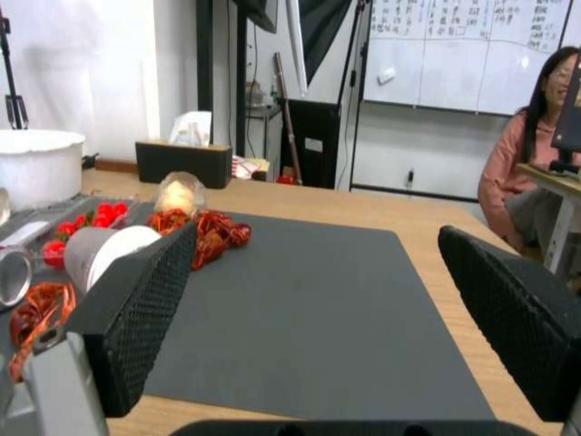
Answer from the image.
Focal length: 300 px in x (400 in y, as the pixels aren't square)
**Question:** Is the dark grey mat at pixel [315, 315] less than 0.6 m away from where the picture was taken? Yes or no?
**Answer:** Yes.

**Question:** depth check: the point at [34, 215] vs the point at [377, 80], which is farther
**Answer:** point at [377, 80]

**Question:** Say the depth of the point at [311, 160]. [m] Number only.
**Answer:** 2.8

**Question:** Pick the farther one: the point at [118, 63] or the point at [252, 336].
**Answer:** point at [118, 63]

**Question:** The point at [449, 195] vs the point at [512, 63]: is the first one nearer the camera? Yes or no?
**Answer:** No.

**Question:** Measure how far the dark grey mat at pixel [315, 315] and the point at [311, 160] are from each other. [m] Number only.
**Answer:** 2.5

**Question:** If I drew a straight line from the point at [377, 80] to the point at [118, 63], how long would it be? [m] Number only.
**Answer:** 2.1

